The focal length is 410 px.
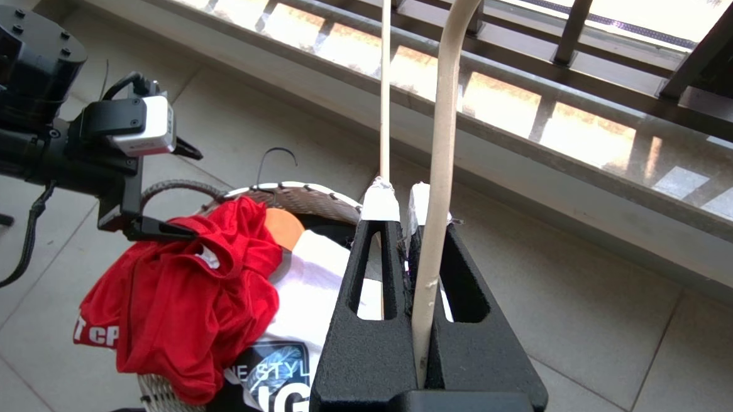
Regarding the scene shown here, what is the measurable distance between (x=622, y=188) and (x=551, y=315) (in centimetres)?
30.3

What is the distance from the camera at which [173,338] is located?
39.2 centimetres

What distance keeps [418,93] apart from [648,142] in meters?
0.308

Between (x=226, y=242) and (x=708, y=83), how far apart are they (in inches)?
21.94

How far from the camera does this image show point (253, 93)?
1.030 meters

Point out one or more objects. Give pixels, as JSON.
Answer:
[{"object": "cream-white hanger", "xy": [445, 109]}]

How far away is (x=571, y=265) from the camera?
0.743 metres

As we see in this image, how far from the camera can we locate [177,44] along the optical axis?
1062 millimetres

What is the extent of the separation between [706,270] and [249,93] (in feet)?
3.245

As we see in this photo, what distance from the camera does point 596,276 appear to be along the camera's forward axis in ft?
2.384

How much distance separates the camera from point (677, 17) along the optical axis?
18.99 inches

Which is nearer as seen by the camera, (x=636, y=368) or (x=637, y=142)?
(x=637, y=142)

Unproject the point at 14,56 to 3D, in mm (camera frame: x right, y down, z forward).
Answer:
(-232, -98, 270)

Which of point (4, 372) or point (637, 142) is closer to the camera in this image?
point (637, 142)

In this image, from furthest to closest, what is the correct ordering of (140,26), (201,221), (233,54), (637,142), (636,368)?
1. (140,26)
2. (233,54)
3. (636,368)
4. (637,142)
5. (201,221)

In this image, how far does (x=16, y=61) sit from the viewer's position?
27.0 cm

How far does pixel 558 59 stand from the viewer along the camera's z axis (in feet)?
1.672

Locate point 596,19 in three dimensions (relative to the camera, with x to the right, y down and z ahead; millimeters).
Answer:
(301, -245, 532)
